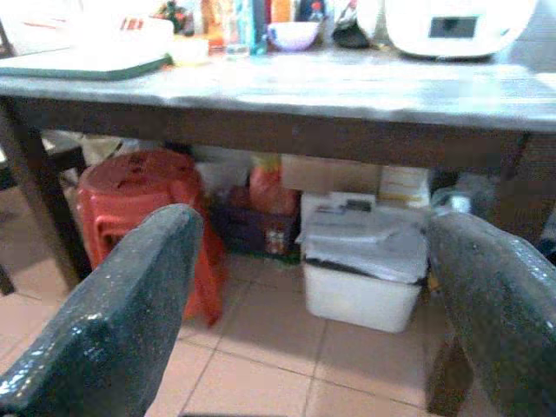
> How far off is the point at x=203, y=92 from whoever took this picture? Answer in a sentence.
I'd say 543 mm.
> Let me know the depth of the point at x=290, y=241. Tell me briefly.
Approximately 1257 mm.
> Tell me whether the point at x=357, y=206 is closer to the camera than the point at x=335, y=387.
no
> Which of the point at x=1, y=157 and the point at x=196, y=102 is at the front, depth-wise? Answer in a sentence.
The point at x=196, y=102 is closer to the camera.
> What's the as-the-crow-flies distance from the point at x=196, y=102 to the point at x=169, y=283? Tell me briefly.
Best guess: 495 mm.
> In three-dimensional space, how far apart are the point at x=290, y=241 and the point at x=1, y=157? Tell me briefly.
Around 965 mm, point to point.
